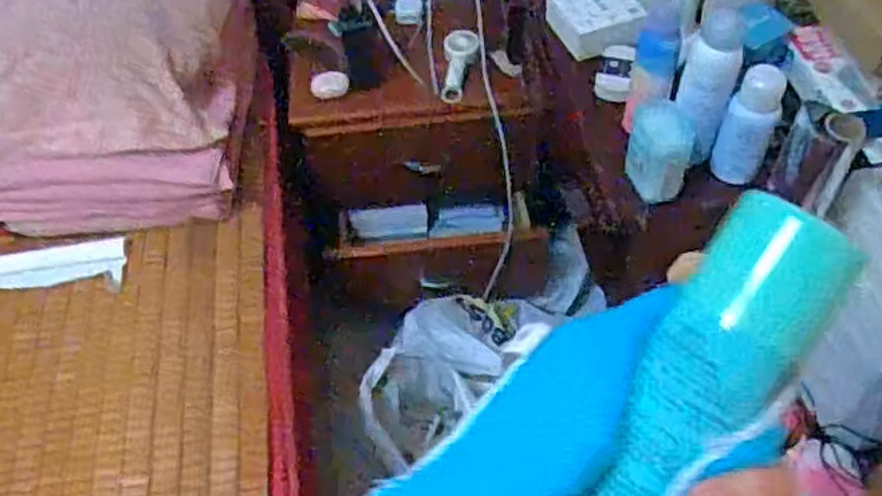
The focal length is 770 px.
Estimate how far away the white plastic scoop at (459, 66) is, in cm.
131.1
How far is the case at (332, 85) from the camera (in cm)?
126.8
